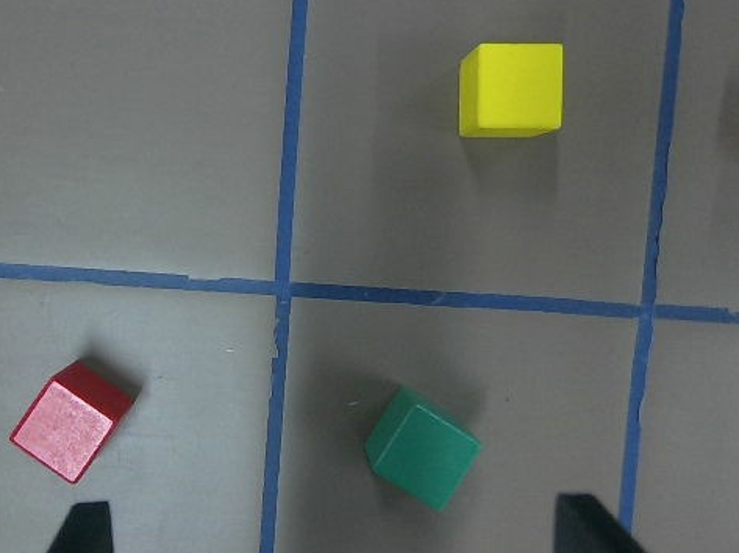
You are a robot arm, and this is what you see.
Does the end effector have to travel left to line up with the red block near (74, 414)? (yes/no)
Yes
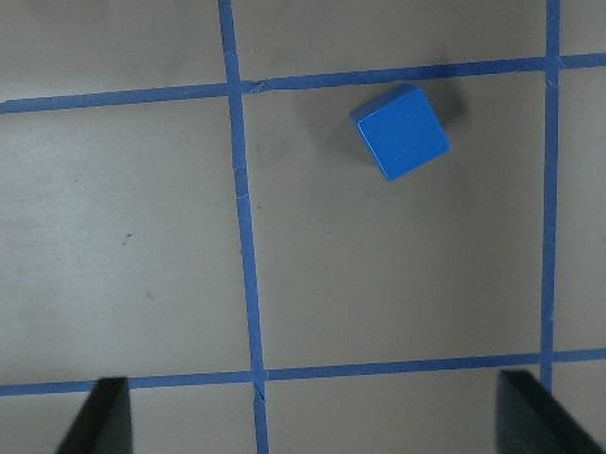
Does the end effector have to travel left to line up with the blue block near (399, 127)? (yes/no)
No
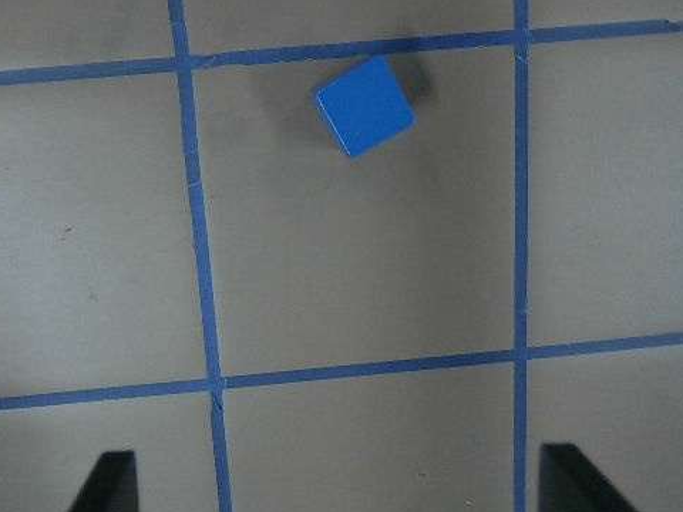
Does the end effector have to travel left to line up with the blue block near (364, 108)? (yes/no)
No
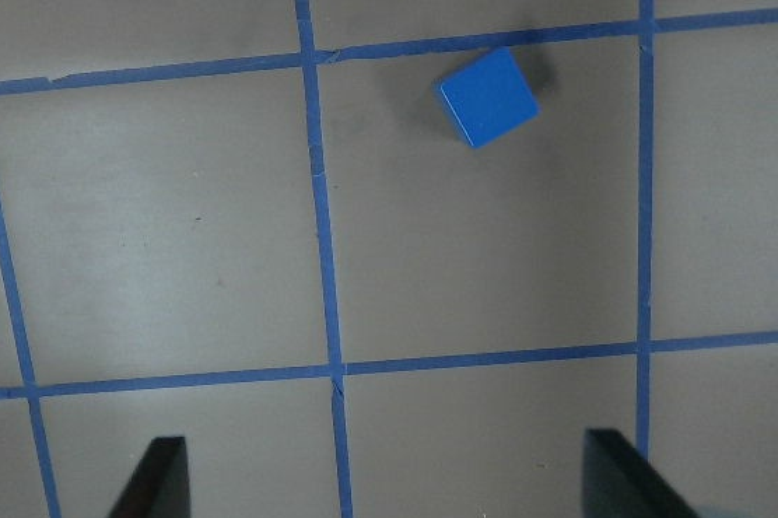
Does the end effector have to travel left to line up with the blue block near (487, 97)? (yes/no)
No
